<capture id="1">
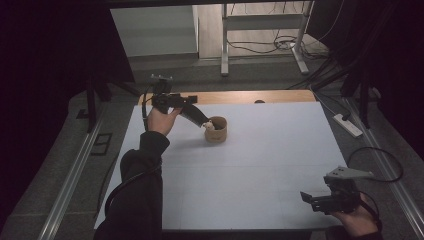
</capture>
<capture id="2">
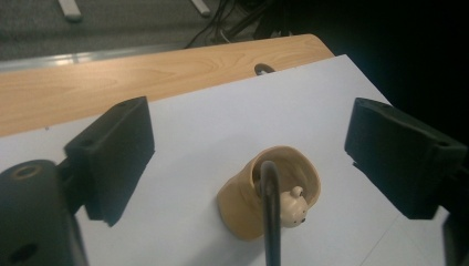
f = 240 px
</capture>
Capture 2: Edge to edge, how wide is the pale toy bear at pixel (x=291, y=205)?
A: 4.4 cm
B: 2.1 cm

B

